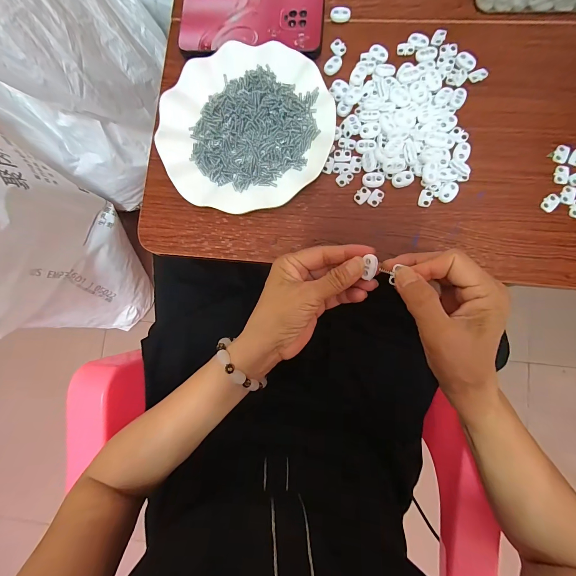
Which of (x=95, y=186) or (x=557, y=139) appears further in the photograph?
(x=95, y=186)

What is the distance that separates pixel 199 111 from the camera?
0.321 m

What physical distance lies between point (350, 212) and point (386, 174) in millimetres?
54

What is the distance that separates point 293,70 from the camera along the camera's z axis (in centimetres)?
30.6

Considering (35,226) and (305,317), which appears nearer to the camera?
(305,317)

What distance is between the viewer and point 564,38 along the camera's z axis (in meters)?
0.307

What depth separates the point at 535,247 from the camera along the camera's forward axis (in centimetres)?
28.9

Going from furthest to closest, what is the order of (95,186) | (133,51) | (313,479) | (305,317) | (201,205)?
1. (95,186)
2. (133,51)
3. (313,479)
4. (201,205)
5. (305,317)

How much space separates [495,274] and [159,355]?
0.438 metres

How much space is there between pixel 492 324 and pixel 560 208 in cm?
18.4

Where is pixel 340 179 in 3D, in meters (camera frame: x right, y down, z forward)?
(0.057, -0.118, 0.310)

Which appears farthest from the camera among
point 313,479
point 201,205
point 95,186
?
point 95,186

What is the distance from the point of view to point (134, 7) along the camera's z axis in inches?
20.65

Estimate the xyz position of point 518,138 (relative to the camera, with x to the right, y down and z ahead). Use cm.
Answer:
(24.3, -15.8, 30.2)

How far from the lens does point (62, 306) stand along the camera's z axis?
0.651 meters

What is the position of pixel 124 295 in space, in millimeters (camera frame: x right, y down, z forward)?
(-422, 20, 741)

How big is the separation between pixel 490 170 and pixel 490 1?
18.6cm

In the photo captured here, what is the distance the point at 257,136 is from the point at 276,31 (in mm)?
127

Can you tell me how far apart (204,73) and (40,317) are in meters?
0.634

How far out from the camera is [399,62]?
0.317 metres

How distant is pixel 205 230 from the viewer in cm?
32.1

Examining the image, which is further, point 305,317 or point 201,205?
point 201,205

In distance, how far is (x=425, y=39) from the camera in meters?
0.312
